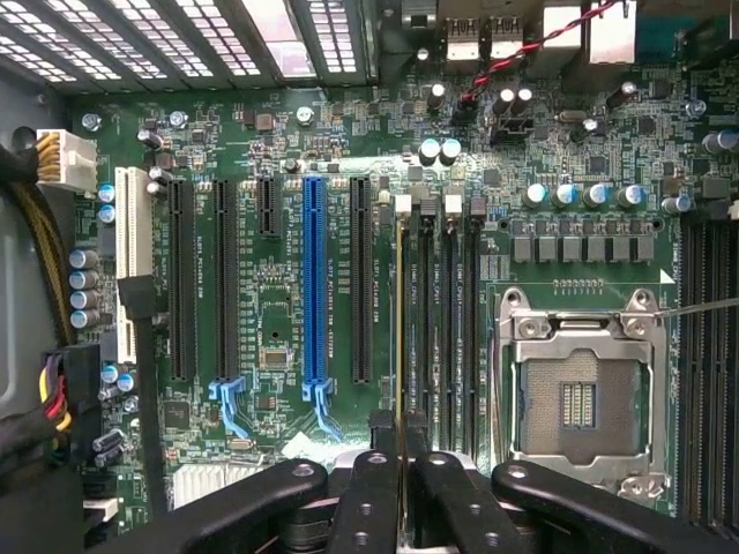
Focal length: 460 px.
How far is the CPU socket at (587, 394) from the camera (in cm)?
19.8
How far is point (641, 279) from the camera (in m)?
0.196
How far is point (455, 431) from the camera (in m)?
0.200
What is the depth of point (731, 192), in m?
0.192
